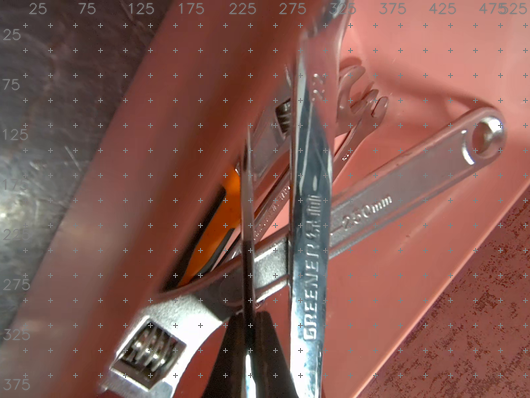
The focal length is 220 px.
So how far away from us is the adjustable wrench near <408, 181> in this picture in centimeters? 11.0 centimetres
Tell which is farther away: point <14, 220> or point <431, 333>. point <431, 333>
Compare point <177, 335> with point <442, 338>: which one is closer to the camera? point <177, 335>
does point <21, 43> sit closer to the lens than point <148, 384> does yep
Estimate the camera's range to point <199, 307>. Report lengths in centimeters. 9.1 centimetres
